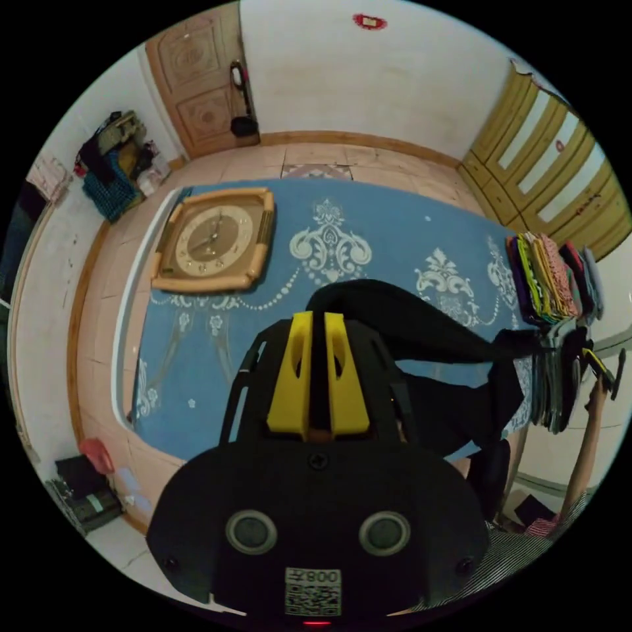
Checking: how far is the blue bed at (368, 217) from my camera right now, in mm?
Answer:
Depth: 568 mm.
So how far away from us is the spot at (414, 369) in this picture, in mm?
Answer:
Roughly 462 mm.
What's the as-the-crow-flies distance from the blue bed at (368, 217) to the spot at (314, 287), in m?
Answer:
It comes to 0.328 m.
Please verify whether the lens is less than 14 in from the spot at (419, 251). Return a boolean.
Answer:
False
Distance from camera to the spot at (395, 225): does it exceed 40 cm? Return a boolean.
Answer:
True
